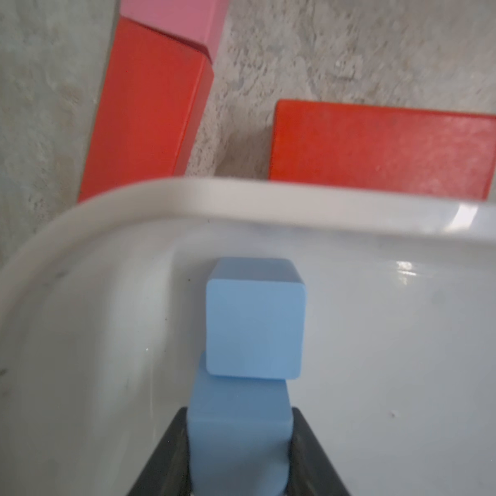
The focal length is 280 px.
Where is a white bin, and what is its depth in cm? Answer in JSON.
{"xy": [420, 383], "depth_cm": 11.0}
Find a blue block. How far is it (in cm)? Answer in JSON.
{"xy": [254, 472], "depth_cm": 7.2}
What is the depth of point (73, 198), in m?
0.11
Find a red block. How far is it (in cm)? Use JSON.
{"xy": [403, 150], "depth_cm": 7.1}
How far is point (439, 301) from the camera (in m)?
0.10
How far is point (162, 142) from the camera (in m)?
0.09
